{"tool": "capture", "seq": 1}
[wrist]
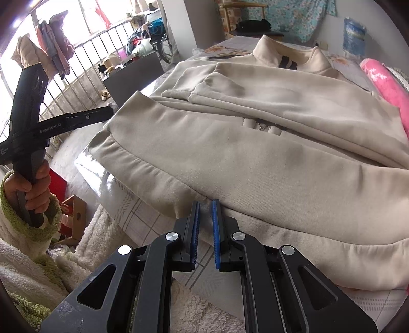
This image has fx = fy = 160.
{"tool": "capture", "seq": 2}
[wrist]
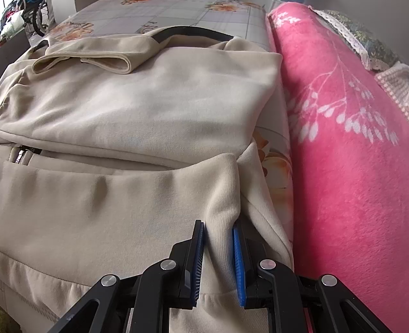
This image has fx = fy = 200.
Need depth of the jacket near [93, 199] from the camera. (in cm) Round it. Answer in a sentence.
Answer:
Looking through the camera, the jacket near [93, 199] is about 12cm away.
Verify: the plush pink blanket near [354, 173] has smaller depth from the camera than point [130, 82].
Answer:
Yes
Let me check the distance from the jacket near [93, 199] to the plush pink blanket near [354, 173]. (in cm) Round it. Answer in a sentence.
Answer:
The 3D distance between the jacket near [93, 199] and the plush pink blanket near [354, 173] comes to 21cm.
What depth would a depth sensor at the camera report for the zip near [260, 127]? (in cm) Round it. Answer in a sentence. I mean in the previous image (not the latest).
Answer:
The scene depth at the zip near [260, 127] is 17cm.
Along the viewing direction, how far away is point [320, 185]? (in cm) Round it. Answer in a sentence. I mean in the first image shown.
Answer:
The depth of point [320, 185] is 11cm.
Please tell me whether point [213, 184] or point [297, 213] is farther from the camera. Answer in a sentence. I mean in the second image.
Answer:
From the camera's viewpoint, the farther of point [213, 184] and point [297, 213] is point [297, 213].
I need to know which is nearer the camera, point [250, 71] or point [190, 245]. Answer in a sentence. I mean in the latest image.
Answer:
Between point [250, 71] and point [190, 245], the lens is nearest to point [190, 245].
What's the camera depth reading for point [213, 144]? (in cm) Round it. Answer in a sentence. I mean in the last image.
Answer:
Seen from the camera, point [213, 144] lies at a depth of 13cm.
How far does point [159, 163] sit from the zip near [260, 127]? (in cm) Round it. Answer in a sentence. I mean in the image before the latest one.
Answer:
distance from the zip near [260, 127] to point [159, 163] is roughly 12cm
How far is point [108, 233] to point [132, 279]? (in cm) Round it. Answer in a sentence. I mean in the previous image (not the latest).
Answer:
The real-world distance between point [108, 233] and point [132, 279] is approximately 14cm.
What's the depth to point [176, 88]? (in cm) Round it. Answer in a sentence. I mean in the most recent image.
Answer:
Point [176, 88] lies at roughly 17cm from the camera.
